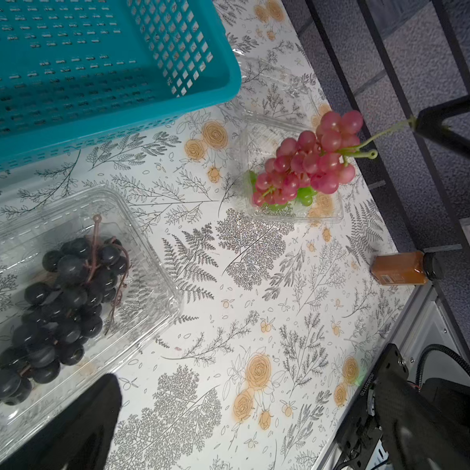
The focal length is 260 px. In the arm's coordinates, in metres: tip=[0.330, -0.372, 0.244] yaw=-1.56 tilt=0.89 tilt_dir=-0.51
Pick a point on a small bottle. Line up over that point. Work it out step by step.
Small bottle: pixel (401, 268)
Spot straight below the gripper: (133, 337)
Offset right in the image: about 0.412 m
Offset up in the image: about 0.092 m
Image right, in the arm's axes = (cos(yaw), sin(yaw)) = (cos(-1.56), sin(-1.56)) = (0.011, -1.000)
Image up, in the arm's axes = (-sin(yaw), cos(yaw)) = (1.000, 0.011)
Move = offset right * image right + offset up * image up = 0.412 * (0.011, -1.000) + 0.092 * (1.000, 0.011) = (0.097, -0.411) m
Target = tip + move = (0.330, -0.372) + (0.097, -0.411) = (0.427, -0.783) m
Distance to move = sqrt(0.097^2 + (-0.411)^2) = 0.422 m
Lined up already (within 0.02 m)? 0.422 >= 0.02, so no
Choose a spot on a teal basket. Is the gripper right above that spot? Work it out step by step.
Teal basket: pixel (2, 84)
Spot straight below the gripper: (133, 337)
Offset right in the image: about -0.144 m
Offset up in the image: about 0.219 m
Image right, in the arm's axes = (cos(yaw), sin(yaw)) = (cos(-1.56), sin(-1.56)) = (0.011, -1.000)
Image up, in the arm's axes = (-sin(yaw), cos(yaw)) = (1.000, 0.011)
Move = offset right * image right + offset up * image up = -0.144 * (0.011, -1.000) + 0.219 * (1.000, 0.011) = (0.217, 0.146) m
Target = tip + move = (0.330, -0.372) + (0.217, 0.146) = (0.547, -0.226) m
Distance to move = sqrt(0.217^2 + 0.146^2) = 0.262 m
Lined up (within 0.02 m)? 0.262 >= 0.02, so no
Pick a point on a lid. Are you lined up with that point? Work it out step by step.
Lid: pixel (432, 266)
Spot straight below the gripper: (133, 337)
Offset right in the image: about 0.419 m
Offset up in the image: about 0.088 m
Image right, in the arm's axes = (cos(yaw), sin(yaw)) = (cos(-1.56), sin(-1.56)) = (0.011, -1.000)
Image up, in the arm's axes = (-sin(yaw), cos(yaw)) = (1.000, 0.011)
Move = offset right * image right + offset up * image up = 0.419 * (0.011, -1.000) + 0.088 * (1.000, 0.011) = (0.093, -0.418) m
Target = tip + move = (0.330, -0.372) + (0.093, -0.418) = (0.423, -0.790) m
Distance to move = sqrt(0.093^2 + (-0.418)^2) = 0.428 m
Lined up (within 0.02 m)? 0.428 >= 0.02, so no
